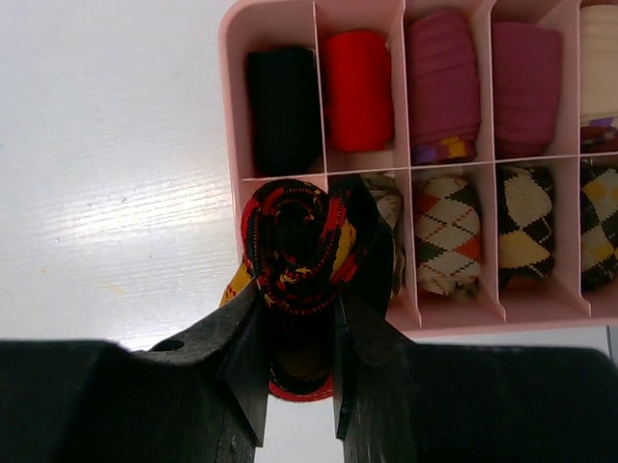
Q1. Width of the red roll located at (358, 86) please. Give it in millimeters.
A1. It measures about 52mm.

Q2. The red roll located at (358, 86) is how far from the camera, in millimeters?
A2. 281mm.

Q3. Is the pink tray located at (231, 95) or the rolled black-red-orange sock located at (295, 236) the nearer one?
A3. The rolled black-red-orange sock.

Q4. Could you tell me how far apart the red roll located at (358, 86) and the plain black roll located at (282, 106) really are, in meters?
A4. My estimate is 0.059m.

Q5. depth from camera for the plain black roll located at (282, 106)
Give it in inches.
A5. Looks like 11.2in.

